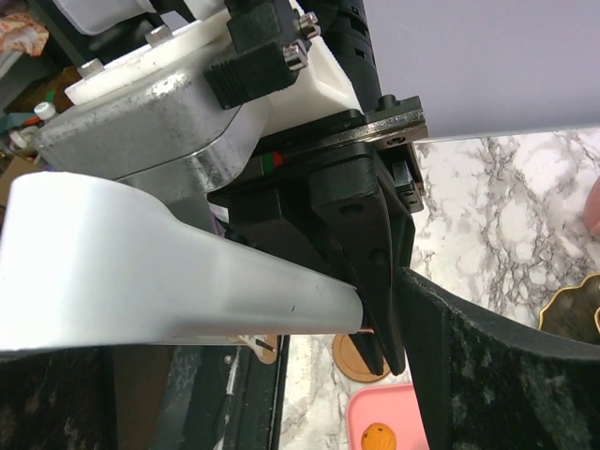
<question>How far away does pixel (192, 307) sit from the point where this was shot, in m?</question>
<answer>0.068</answer>
<question>depth of pixel (507, 279) relative to pixel (172, 246), how much more
(in m)</question>
<answer>0.465</answer>
<question>Estimate the distance between the camera and pixel (200, 423). (in m)</question>
<answer>0.509</answer>
<question>How far into the scene is pixel (61, 140), counting from the camera, in m?</question>
<answer>0.074</answer>
